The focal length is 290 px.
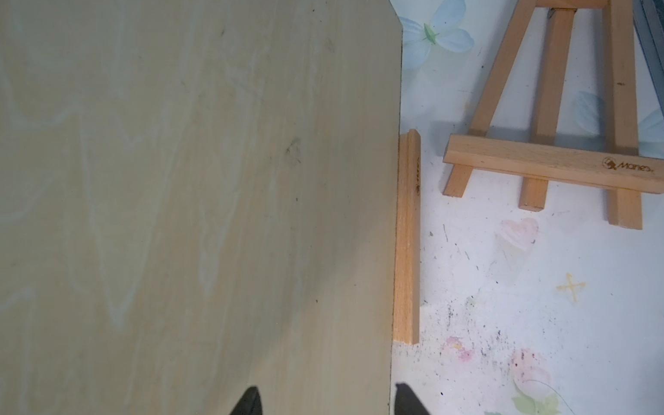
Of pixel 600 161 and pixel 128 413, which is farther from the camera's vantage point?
pixel 600 161

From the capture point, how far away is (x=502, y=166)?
1.001ft

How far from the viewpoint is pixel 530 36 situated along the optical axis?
0.373 m

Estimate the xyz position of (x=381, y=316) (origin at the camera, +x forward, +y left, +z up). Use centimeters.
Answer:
(25.3, -4.3, -9.1)

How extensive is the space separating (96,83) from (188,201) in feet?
0.154

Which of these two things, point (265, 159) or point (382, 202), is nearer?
point (265, 159)

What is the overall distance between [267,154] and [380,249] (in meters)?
0.142

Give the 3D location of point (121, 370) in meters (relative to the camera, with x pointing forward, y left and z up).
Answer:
(0.096, 0.075, -0.054)

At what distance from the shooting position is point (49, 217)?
83 mm

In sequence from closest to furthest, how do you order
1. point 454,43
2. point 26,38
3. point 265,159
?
point 26,38, point 265,159, point 454,43

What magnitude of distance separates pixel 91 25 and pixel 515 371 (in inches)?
15.08

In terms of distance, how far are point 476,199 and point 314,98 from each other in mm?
227

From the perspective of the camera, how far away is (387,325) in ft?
0.860

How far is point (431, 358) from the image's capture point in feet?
0.982

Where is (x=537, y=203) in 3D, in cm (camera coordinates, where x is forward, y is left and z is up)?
(31.0, -21.1, 0.2)

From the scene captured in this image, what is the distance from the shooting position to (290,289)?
16.9 centimetres

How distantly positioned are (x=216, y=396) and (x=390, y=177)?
22.7 centimetres

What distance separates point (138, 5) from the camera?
111mm

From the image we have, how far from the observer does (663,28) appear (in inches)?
15.62

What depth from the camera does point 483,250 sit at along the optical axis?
1.046ft

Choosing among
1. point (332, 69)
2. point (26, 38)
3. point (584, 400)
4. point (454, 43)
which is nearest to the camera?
point (26, 38)

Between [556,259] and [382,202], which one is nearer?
[382,202]

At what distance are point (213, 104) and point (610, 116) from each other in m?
0.383
